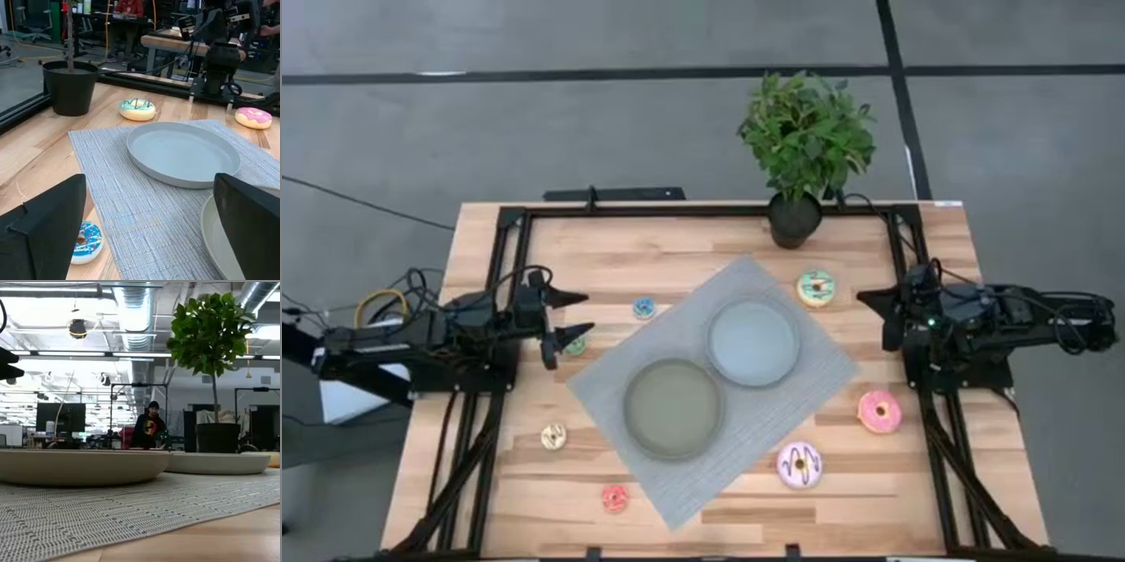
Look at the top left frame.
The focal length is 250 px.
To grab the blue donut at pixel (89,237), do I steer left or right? left
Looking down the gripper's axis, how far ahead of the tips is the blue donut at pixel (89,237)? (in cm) 11.5
